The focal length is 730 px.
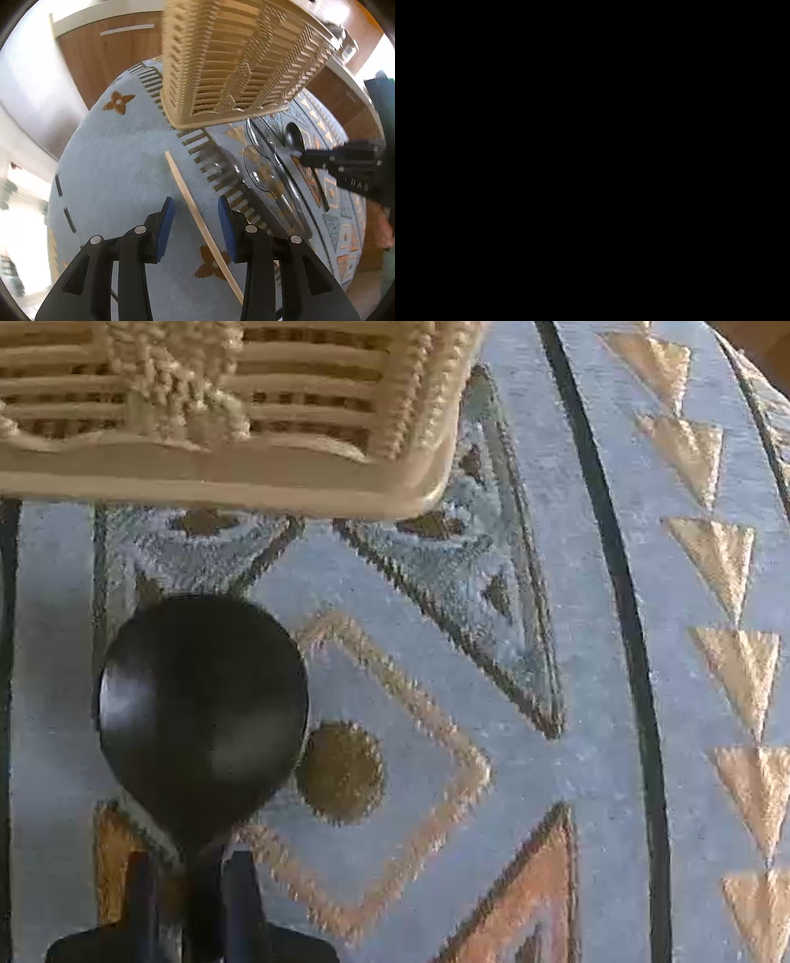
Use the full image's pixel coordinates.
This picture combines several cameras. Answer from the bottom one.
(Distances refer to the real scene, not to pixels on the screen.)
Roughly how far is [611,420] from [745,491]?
42 mm

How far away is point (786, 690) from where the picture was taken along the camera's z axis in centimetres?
16.5

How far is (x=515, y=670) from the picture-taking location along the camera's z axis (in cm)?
15.3

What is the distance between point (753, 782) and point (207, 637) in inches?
4.99

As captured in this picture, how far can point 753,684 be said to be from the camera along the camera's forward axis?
163mm

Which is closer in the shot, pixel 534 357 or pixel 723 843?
pixel 723 843

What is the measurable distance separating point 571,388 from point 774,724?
0.096 m

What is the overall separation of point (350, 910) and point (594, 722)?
65 mm

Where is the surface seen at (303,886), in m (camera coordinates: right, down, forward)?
(-0.016, 0.045, 0.130)

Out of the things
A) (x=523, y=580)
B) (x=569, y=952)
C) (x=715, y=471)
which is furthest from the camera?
(x=715, y=471)

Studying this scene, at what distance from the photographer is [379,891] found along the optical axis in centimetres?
13.2

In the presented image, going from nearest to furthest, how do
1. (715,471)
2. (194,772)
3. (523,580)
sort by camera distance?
(194,772)
(523,580)
(715,471)

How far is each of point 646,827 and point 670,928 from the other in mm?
22

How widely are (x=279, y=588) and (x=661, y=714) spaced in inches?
3.50

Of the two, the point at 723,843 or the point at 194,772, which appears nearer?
the point at 194,772

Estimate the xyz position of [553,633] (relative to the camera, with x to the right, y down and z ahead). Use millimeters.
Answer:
(35, -2, 158)

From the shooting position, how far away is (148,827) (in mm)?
127

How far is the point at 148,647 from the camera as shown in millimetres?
113

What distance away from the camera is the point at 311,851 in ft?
0.434

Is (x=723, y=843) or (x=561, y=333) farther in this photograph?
(x=561, y=333)

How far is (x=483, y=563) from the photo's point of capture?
0.524 feet

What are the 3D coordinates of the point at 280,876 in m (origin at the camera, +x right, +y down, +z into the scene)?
(-0.020, 0.043, 0.130)

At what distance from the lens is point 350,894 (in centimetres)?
13.1
